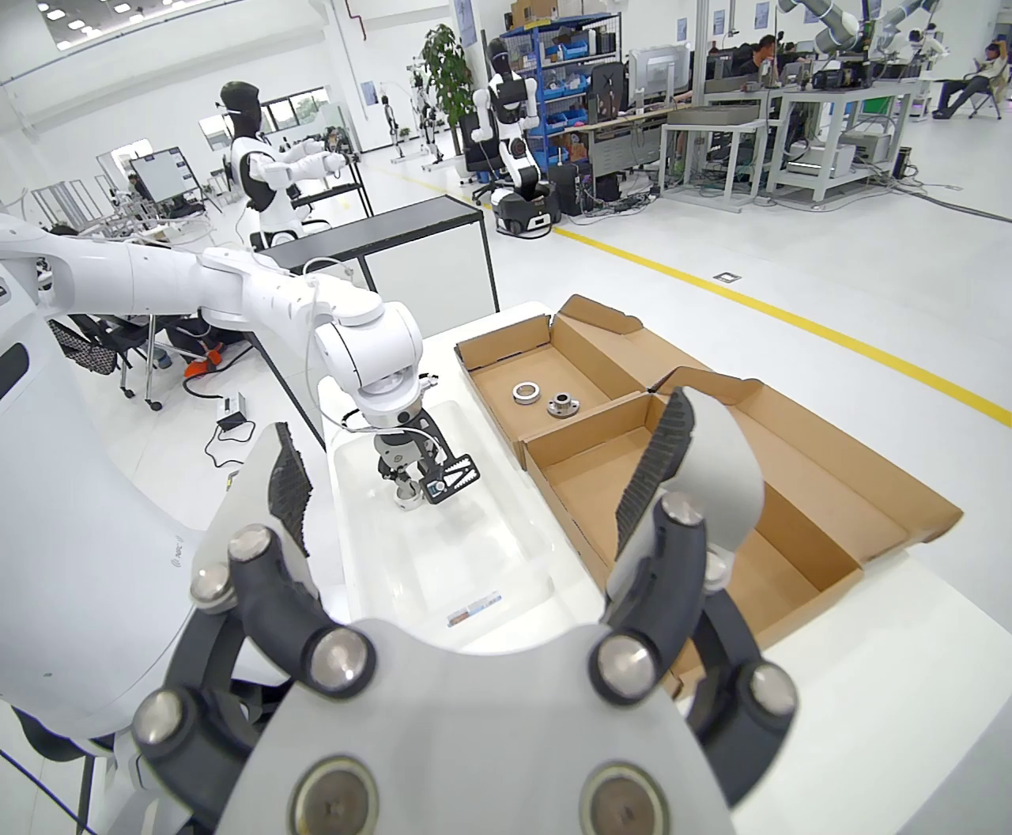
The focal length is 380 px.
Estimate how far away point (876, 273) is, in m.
2.116
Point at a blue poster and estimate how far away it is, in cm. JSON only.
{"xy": [469, 30], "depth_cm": 428.3}
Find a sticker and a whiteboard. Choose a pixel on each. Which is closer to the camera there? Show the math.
Sticker: at (493, 598), depth ≈ 44.5 cm
Whiteboard: at (167, 175), depth ≈ 405.5 cm
Depths: 44.5 < 405.5
Closer: sticker
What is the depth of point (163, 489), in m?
1.752
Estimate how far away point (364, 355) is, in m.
0.394
